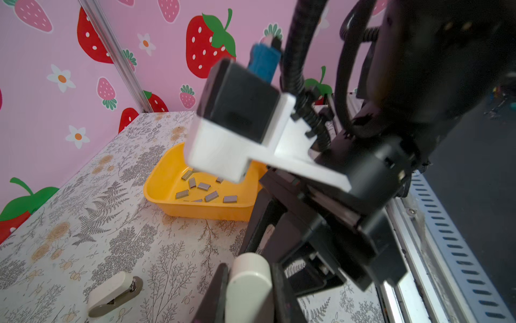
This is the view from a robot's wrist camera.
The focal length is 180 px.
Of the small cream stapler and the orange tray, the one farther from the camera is the orange tray.
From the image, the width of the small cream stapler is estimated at 4.3cm.
